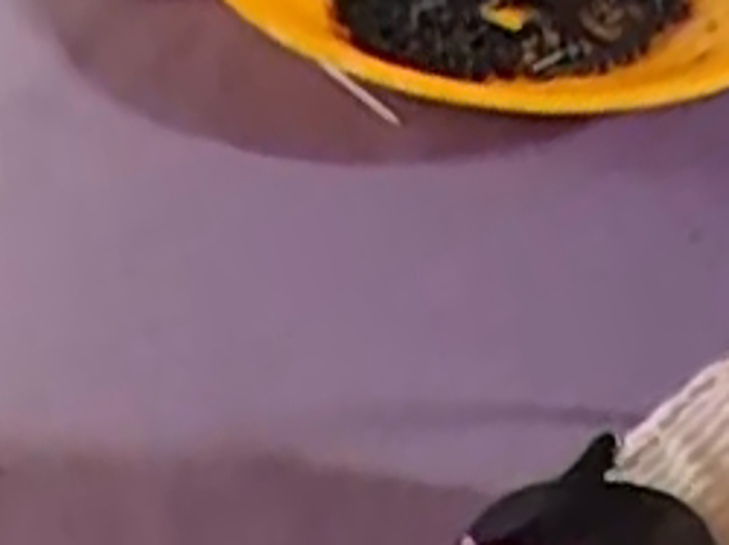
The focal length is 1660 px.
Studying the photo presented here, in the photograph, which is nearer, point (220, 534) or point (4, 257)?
point (220, 534)

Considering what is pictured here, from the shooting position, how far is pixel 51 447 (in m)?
0.470

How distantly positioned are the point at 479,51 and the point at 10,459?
0.243 metres

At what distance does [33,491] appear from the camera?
18.17 inches

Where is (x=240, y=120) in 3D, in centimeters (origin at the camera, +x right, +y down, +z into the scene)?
(-4.3, -5.3, 58.9)

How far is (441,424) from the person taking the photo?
0.493m

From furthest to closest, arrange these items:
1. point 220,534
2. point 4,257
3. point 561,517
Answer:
point 4,257
point 220,534
point 561,517

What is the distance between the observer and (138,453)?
47.5cm

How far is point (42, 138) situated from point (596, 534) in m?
0.333

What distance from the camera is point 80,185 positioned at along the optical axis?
55.6 cm

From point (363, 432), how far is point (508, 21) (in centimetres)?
20.9

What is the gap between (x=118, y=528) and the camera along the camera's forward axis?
0.455 meters

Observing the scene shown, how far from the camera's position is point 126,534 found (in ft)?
1.492

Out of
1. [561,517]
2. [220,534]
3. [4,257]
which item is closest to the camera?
[561,517]

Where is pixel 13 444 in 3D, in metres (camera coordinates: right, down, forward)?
(-0.096, 0.047, 0.468)

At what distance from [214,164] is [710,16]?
0.687 feet

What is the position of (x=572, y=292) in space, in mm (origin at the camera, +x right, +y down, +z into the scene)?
(68, 7, 538)

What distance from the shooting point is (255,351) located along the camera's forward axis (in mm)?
510

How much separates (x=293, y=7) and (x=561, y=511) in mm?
386

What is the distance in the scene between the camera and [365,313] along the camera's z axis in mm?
519

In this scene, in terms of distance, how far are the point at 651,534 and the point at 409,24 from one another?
0.364 metres
